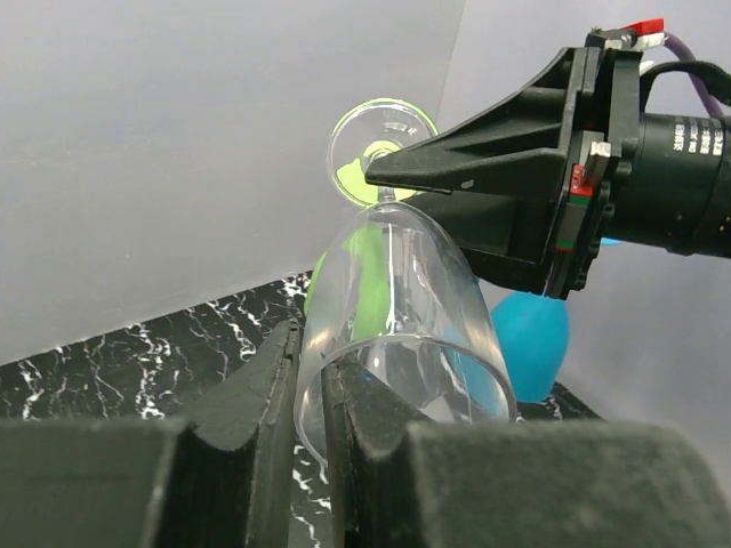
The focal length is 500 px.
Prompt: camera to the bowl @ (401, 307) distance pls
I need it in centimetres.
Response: 13.8 centimetres from the camera.

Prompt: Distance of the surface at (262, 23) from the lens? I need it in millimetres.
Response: About 607 millimetres from the camera.

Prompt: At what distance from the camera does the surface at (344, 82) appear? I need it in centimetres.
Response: 72.6 centimetres, roughly.

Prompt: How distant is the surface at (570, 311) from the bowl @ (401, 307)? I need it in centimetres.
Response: The distance is about 67.9 centimetres.

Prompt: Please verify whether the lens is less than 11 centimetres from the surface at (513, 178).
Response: no

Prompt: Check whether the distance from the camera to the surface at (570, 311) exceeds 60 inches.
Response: no

